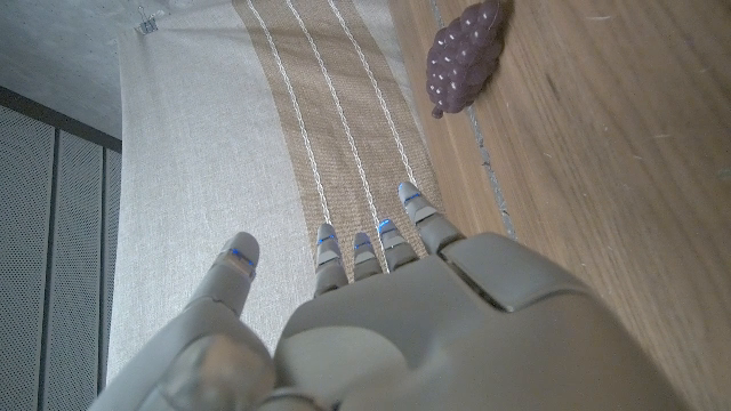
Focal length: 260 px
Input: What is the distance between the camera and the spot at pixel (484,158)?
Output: ~316 mm.
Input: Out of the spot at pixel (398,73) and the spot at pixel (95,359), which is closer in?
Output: The spot at pixel (398,73).
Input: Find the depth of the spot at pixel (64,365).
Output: ~1016 mm.
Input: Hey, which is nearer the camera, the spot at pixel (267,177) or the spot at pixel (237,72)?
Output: The spot at pixel (267,177).
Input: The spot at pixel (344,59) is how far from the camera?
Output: ~694 mm.
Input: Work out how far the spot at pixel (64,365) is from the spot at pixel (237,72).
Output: ~1269 mm.
